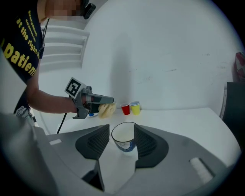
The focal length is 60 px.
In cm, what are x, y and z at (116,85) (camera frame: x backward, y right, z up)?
(-53.3, -5.2, 11.3)

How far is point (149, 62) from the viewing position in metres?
0.317

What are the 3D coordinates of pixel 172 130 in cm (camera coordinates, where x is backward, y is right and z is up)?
(-16.7, 19.6, -13.5)

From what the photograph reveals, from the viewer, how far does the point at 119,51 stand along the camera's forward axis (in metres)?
0.410

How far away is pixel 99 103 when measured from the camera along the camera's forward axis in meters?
0.204

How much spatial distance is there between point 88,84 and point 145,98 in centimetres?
92.5

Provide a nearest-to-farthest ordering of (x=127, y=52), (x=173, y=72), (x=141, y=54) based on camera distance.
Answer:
(x=173, y=72) < (x=141, y=54) < (x=127, y=52)

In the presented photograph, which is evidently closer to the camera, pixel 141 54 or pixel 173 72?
pixel 173 72

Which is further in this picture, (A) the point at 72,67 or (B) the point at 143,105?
(A) the point at 72,67

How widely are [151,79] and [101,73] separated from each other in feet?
1.740

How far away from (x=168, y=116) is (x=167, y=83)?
199 mm

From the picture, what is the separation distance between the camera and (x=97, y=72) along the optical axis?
663 millimetres

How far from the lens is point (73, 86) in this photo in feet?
0.541

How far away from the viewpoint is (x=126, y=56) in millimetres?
395

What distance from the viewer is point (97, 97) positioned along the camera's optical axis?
0.200 m

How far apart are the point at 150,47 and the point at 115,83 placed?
1.328ft

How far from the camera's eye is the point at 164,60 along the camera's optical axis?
0.860 ft
